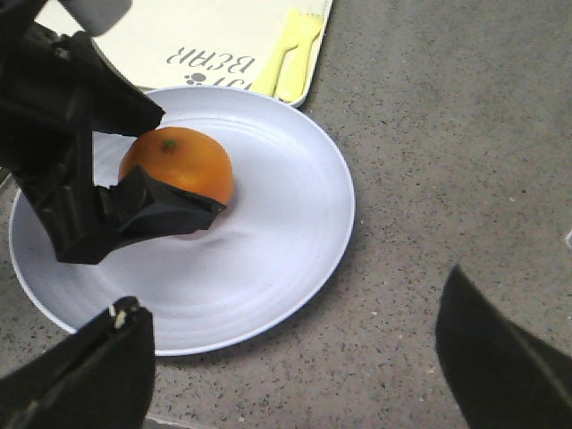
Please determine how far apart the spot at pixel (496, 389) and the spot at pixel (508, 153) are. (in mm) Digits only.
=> 334
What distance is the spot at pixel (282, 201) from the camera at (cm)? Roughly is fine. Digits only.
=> 33
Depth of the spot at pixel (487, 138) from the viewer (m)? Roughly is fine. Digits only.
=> 0.39
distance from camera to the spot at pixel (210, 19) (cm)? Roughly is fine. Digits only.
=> 48
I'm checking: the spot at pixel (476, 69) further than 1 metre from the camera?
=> Nope.
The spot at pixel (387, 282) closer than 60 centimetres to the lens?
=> Yep.
